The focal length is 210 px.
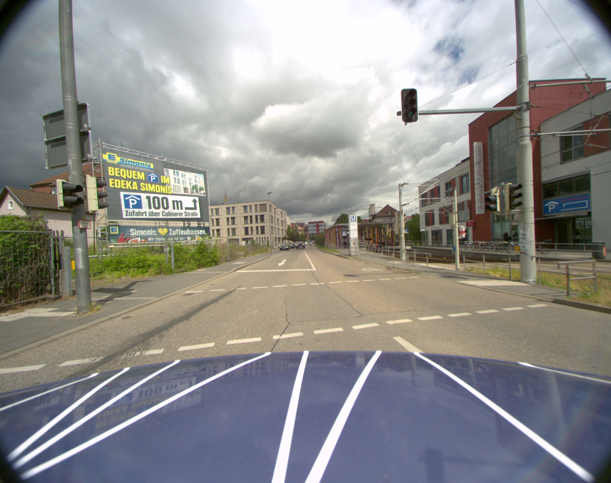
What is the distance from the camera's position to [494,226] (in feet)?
84.3

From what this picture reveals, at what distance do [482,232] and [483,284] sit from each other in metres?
25.2

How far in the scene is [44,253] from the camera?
599 centimetres

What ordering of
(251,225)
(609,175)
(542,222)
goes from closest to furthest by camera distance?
(609,175)
(542,222)
(251,225)

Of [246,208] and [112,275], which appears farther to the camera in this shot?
[246,208]

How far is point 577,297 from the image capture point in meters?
5.87

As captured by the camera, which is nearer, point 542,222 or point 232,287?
point 232,287

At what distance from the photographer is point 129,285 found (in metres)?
9.04

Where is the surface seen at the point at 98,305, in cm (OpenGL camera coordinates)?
(-596, -175, -616)

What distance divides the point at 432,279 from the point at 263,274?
7.99 m

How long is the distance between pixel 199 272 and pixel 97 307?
21.4 ft

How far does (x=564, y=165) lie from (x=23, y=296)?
112ft

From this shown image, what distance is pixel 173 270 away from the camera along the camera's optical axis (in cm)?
1140

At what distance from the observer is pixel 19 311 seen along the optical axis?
547 centimetres

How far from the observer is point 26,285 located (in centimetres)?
562

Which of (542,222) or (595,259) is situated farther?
(542,222)

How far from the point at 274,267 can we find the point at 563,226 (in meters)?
28.2

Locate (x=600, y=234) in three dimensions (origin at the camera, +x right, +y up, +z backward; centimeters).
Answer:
(2330, 77, -1700)

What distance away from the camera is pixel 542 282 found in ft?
23.3

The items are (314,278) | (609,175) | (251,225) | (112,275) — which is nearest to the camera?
(314,278)

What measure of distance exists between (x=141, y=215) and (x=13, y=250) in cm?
882

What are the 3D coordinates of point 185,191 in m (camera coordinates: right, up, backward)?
(-8.73, 3.74, -15.46)

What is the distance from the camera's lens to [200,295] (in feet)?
23.5
